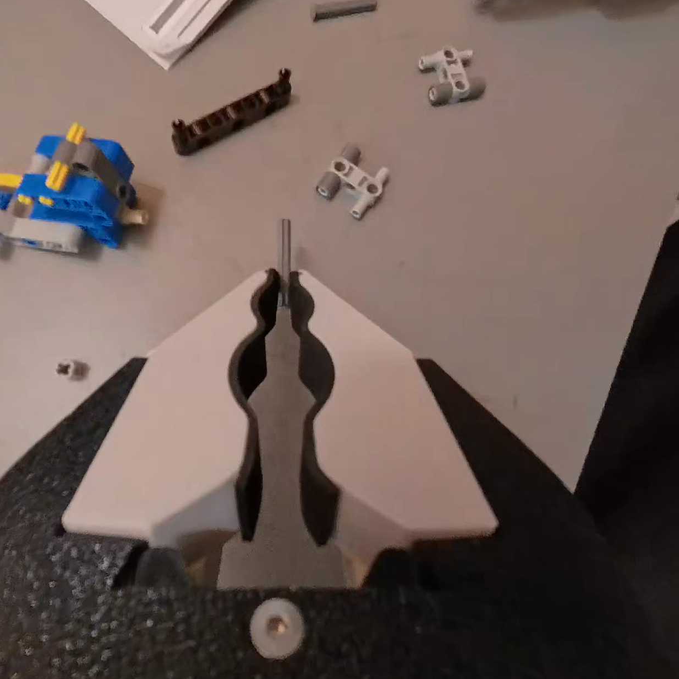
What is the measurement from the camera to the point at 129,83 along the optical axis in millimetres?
172

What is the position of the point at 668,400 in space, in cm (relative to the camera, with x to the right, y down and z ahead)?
(12.6, 2.3, 19.5)

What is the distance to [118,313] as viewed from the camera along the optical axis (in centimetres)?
15.7

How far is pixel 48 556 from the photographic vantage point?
5.7cm

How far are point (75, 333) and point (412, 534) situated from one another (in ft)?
0.462

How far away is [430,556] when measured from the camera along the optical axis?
0.213 ft

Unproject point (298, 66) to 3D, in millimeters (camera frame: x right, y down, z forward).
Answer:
(-19, -122, 191)

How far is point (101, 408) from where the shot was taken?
0.259 feet

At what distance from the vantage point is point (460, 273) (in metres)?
0.193

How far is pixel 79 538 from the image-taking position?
0.197ft

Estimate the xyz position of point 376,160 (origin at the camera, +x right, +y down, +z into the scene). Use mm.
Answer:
(14, -78, 192)

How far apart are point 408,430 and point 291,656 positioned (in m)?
0.042

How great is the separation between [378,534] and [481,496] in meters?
0.018

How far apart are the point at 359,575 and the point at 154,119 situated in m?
0.180

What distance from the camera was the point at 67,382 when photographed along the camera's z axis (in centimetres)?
14.9

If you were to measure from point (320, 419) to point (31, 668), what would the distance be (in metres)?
0.052

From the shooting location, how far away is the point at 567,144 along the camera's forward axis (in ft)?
0.707
